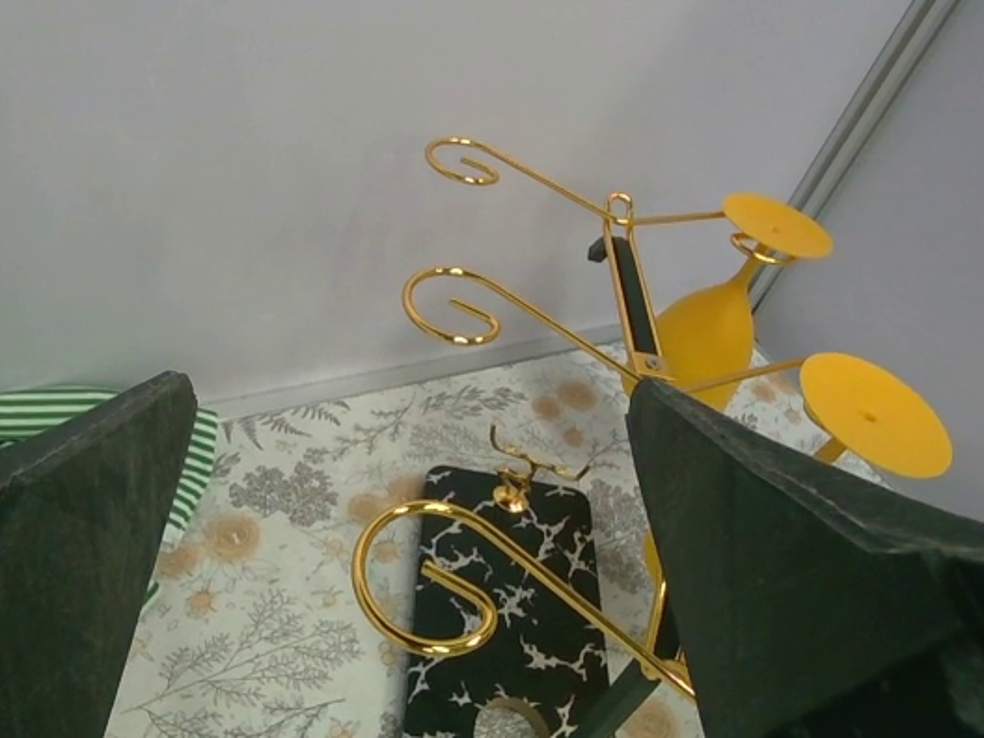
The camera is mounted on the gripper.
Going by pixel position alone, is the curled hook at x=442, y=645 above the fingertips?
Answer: no
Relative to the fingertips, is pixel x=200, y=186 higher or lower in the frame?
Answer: higher
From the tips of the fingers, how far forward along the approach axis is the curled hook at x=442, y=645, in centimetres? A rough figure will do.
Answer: 5 centimetres
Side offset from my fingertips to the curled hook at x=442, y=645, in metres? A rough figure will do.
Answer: 0.02 metres right
